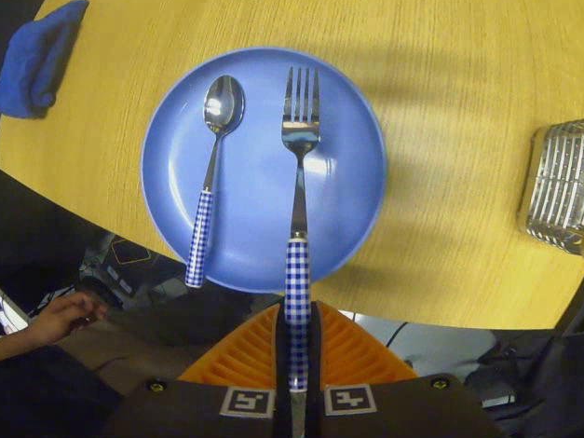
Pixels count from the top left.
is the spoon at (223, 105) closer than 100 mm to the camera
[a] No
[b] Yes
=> a
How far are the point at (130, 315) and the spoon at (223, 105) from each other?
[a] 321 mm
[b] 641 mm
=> a
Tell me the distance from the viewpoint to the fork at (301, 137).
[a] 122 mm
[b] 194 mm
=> b
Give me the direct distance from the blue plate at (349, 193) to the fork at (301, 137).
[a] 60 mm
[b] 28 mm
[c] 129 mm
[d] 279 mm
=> a
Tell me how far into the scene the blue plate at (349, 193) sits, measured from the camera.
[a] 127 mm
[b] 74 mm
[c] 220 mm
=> c
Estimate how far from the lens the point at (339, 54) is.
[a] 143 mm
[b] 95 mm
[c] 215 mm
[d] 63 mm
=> c
